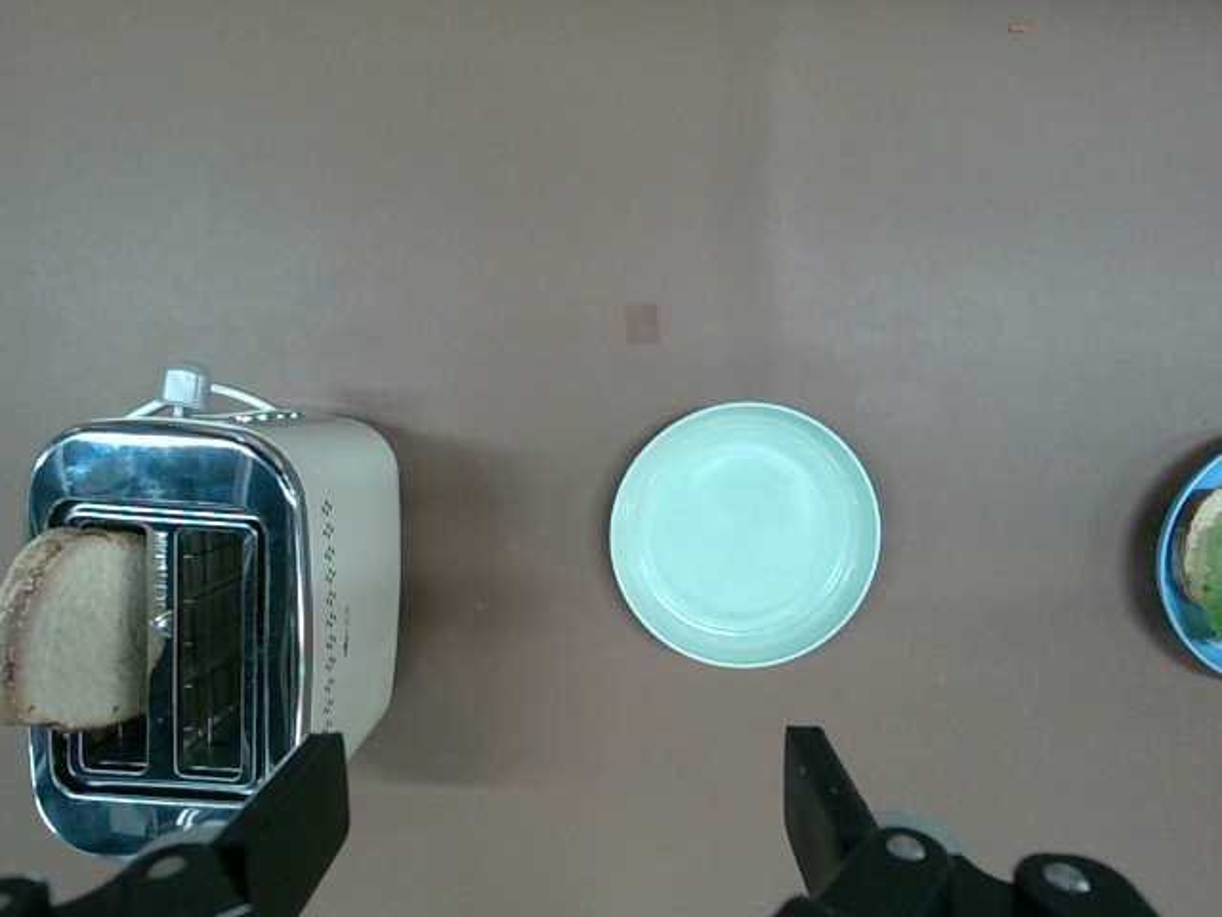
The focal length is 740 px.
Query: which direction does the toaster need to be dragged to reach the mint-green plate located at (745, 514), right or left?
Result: right
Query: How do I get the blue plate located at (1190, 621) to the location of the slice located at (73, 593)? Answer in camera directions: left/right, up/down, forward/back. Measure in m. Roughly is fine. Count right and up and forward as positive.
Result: [-0.70, 0.05, -0.19]
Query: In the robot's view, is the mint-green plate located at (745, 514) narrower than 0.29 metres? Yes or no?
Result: Yes.
